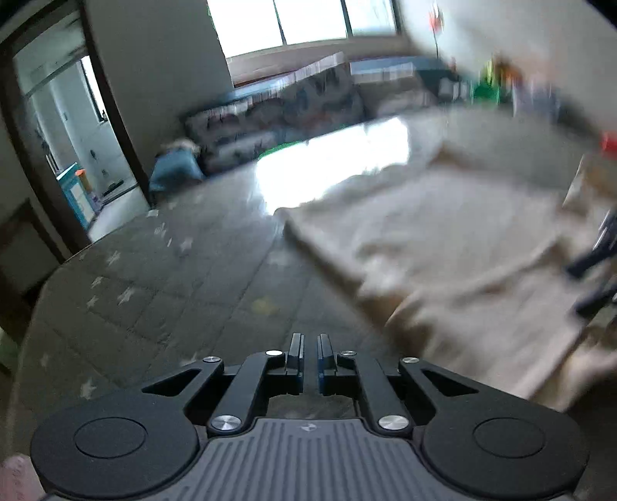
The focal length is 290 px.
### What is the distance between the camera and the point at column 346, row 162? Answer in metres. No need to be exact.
That's 0.42 metres.

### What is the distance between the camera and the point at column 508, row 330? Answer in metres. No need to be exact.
That's 0.16 metres.

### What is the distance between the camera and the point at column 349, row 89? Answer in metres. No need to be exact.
That's 1.61 metres.

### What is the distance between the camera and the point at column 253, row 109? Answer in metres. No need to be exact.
That's 1.48 metres.

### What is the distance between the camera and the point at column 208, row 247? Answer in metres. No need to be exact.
That's 0.31 metres.

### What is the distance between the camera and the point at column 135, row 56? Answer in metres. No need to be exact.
That's 1.14 metres.

